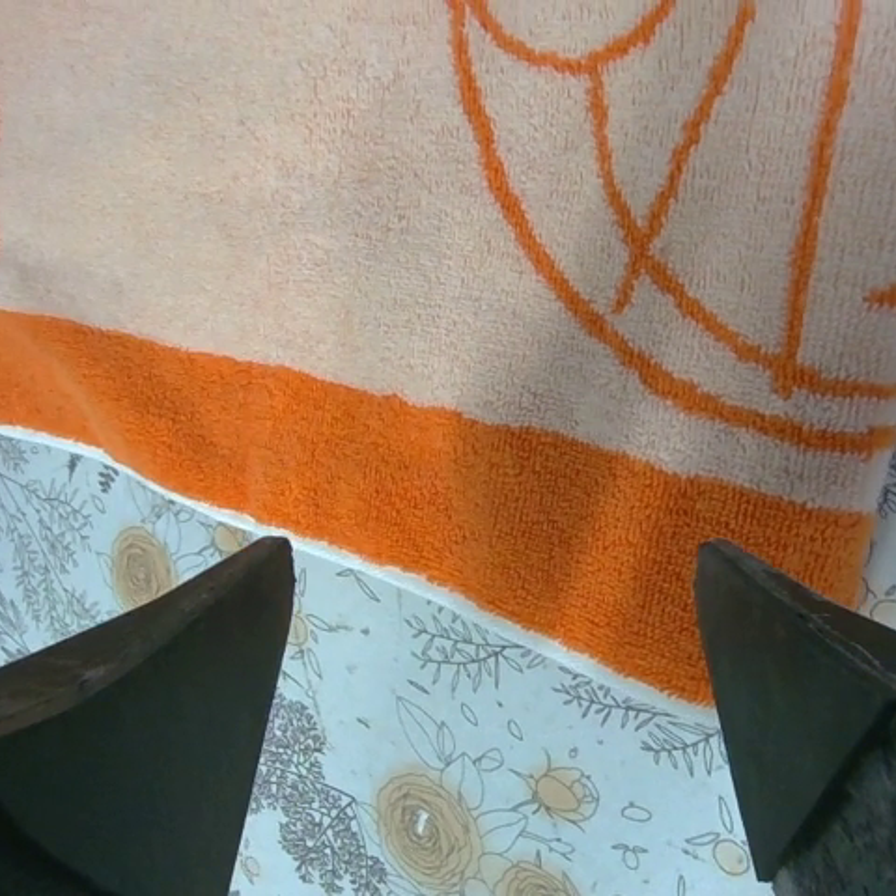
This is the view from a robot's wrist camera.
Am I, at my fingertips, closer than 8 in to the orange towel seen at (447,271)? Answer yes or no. Yes
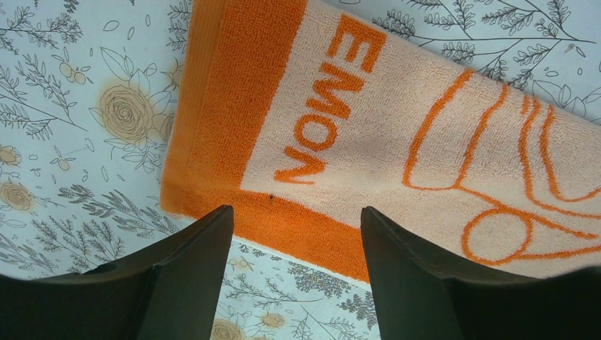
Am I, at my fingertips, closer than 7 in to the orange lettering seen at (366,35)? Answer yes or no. Yes
